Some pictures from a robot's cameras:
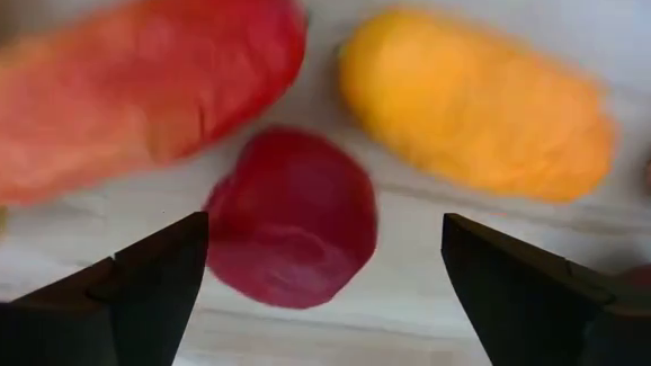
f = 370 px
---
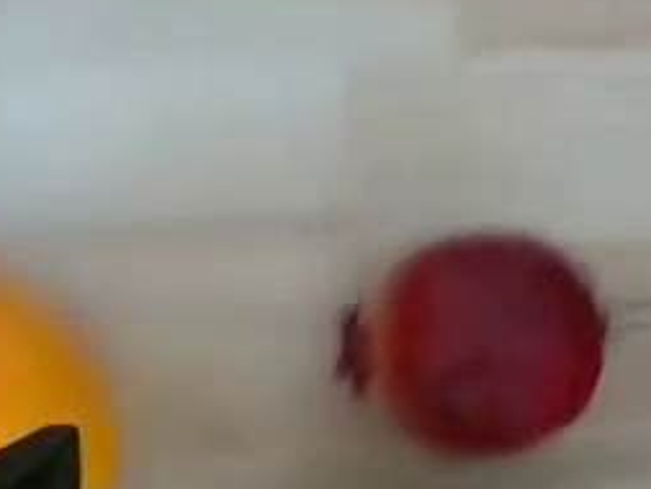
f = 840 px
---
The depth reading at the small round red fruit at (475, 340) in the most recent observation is 6.1 inches.
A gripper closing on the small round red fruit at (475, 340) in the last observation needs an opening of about 1.8 inches.
